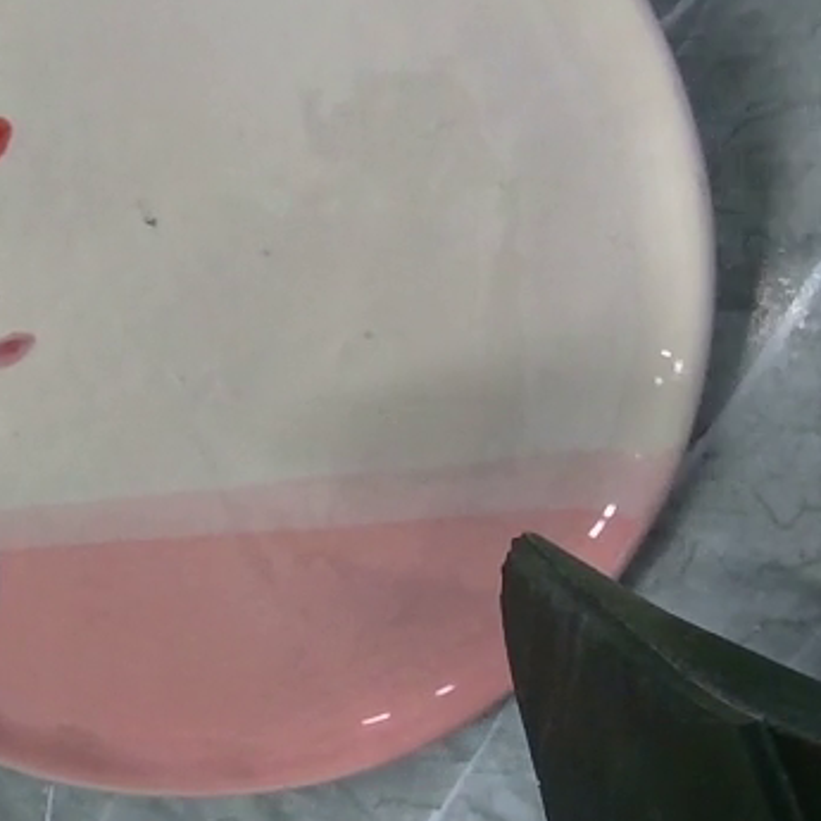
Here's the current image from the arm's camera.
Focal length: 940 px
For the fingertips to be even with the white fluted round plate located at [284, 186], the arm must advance 6.4 cm.
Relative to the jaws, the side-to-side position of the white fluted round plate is 0.7 cm right.
